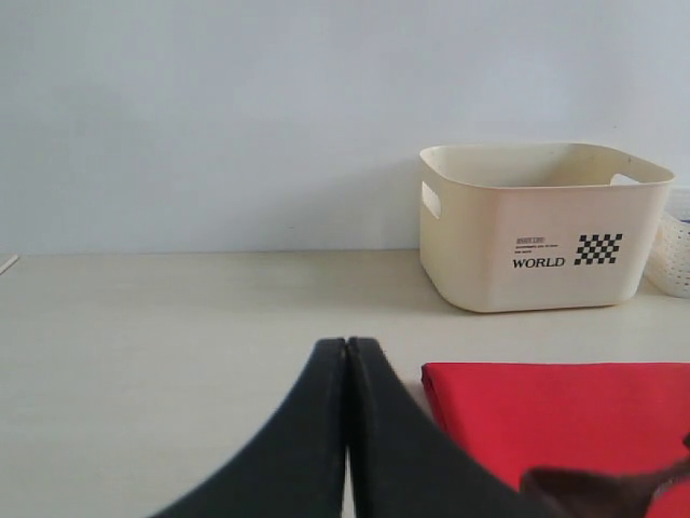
Estimate the camera's range to the surface at (370, 157). [inches] -> roughly 26.3 inches
If I drew a straight line from the surface at (466, 114) to the surface at (579, 138), how long would it be? [inches] -> roughly 6.0 inches
From where this photo was taken, how far away is the surface at (542, 229)? [inches] -> roughly 20.5 inches
How far does the surface at (370, 157) sit from the surface at (542, 229)? [inches] -> roughly 9.3 inches
